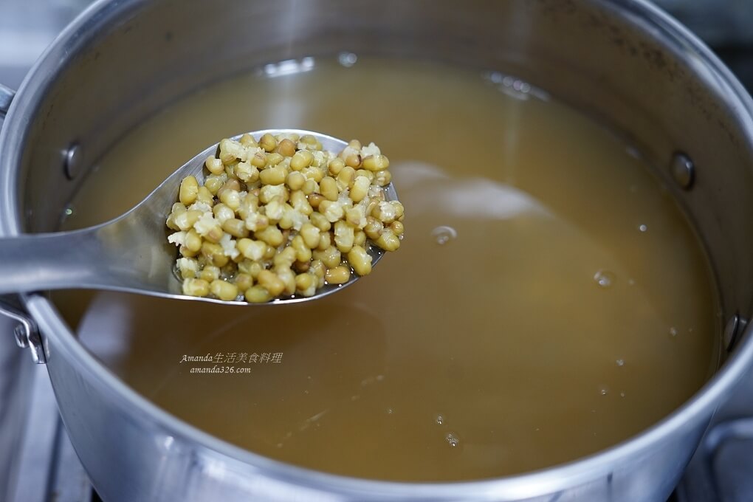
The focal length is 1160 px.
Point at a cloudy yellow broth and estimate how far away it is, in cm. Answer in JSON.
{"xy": [444, 314], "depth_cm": 35.0}
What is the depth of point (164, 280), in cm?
31.4
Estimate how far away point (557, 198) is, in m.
0.384
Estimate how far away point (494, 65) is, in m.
0.411
